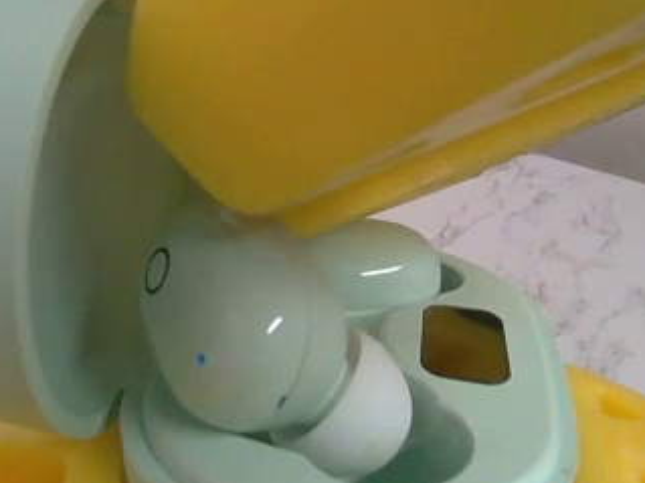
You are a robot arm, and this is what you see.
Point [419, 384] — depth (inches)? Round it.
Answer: 3 in
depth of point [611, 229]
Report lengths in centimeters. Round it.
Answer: 62 cm
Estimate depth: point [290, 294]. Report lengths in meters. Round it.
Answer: 0.07 m
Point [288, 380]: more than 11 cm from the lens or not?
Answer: no
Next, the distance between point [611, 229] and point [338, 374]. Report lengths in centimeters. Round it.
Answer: 60 cm
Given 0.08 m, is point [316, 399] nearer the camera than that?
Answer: yes
